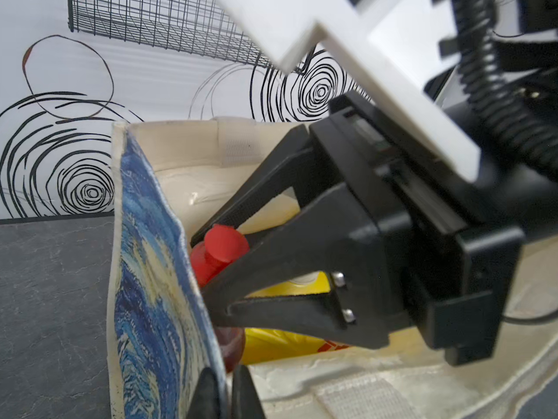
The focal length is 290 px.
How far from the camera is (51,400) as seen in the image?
0.270 meters

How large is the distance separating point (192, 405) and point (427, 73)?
11.3cm

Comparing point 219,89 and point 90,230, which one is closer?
point 90,230

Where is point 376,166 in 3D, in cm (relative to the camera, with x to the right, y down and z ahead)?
(3.2, -1.4, 11.0)

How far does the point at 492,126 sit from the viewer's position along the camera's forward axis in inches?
4.14

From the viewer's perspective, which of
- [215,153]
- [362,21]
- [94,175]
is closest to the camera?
[362,21]

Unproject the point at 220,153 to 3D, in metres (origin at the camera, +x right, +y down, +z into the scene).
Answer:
(-0.045, -0.040, 0.218)

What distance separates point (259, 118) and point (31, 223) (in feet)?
1.502

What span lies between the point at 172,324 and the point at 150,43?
447 millimetres

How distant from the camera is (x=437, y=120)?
89mm

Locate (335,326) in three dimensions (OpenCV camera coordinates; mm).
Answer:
(21, 44, 125)

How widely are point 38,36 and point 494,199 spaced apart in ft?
1.670

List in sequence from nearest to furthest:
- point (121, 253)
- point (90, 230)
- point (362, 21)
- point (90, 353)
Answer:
1. point (362, 21)
2. point (121, 253)
3. point (90, 353)
4. point (90, 230)

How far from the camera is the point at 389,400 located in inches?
5.33

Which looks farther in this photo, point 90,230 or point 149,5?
point 90,230

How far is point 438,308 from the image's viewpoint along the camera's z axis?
9.3 centimetres

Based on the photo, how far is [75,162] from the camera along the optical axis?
0.457 m

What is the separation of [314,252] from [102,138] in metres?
0.501

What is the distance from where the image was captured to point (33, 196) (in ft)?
1.457

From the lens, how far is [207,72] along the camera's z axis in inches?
19.74

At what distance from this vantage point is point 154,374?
5.77 inches

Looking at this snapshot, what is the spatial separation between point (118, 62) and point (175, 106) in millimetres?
114
